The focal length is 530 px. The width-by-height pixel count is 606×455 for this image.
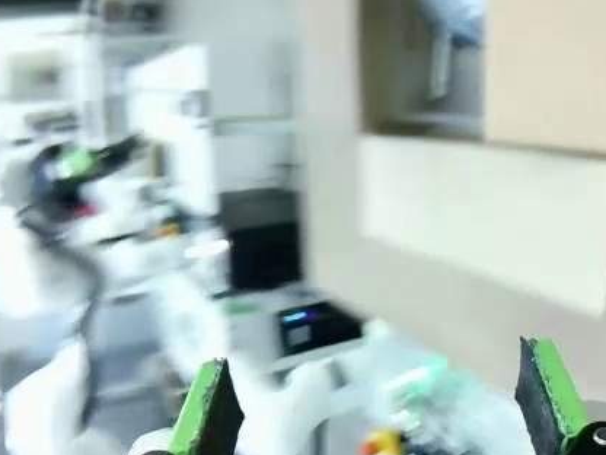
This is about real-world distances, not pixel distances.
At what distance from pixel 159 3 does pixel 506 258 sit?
16.783 feet

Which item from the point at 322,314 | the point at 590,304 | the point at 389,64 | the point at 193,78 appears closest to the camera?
the point at 590,304

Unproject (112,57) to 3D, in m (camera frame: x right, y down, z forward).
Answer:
(-1.826, -1.603, 4.686)

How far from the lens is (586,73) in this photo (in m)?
0.35

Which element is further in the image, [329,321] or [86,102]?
[86,102]

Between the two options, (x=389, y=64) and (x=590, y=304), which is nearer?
(x=590, y=304)

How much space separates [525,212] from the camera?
0.43 metres

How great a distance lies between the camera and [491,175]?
0.46 meters

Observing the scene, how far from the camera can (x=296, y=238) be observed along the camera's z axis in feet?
6.68

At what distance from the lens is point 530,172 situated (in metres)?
0.42

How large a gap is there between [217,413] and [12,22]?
5.96 metres

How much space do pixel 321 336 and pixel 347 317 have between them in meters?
0.14

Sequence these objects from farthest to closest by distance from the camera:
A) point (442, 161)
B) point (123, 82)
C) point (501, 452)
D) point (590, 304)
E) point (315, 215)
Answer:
point (123, 82) → point (315, 215) → point (501, 452) → point (442, 161) → point (590, 304)

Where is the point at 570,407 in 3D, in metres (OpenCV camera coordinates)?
(0.058, 0.040, 0.102)

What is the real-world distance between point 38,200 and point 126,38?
461.1 centimetres

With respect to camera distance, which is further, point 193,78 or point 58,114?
point 58,114

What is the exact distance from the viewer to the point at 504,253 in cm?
45.9

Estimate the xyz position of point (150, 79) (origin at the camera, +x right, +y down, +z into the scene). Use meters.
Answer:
(-0.703, -0.672, 2.312)

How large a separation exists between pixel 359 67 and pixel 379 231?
0.20m

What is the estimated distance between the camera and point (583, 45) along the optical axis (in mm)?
349

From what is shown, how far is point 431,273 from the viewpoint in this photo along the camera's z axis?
72.6 cm

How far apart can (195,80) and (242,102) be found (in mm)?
1670

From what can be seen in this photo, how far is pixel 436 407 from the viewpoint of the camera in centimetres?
93.8
